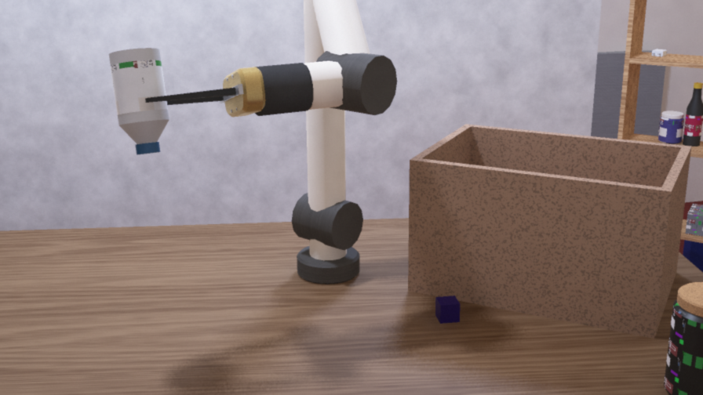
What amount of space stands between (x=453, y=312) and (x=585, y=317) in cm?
19.2

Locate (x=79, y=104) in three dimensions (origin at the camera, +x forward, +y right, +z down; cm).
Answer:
(188.3, -60.9, -20.8)

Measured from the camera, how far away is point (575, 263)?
1218 millimetres

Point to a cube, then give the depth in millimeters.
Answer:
[447, 309], 1243 millimeters

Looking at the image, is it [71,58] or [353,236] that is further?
[71,58]

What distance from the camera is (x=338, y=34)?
1.17m

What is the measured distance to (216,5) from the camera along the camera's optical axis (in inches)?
72.24

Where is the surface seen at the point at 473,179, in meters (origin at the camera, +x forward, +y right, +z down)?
(1.252, 0.182, -0.027)

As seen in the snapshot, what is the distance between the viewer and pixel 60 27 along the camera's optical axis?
182.8cm

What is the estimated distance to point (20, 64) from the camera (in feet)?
6.06

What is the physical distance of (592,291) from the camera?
1219 mm

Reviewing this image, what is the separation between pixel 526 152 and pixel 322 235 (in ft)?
1.28

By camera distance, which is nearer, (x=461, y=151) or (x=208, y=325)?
(x=208, y=325)

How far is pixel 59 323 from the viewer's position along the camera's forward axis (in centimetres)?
126.3

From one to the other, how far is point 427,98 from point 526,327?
2.672ft

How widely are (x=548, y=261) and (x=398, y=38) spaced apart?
2.655 feet

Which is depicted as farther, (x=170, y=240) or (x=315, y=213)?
(x=170, y=240)

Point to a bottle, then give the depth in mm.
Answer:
(132,92), 1036 mm

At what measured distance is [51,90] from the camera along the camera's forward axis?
6.134 feet
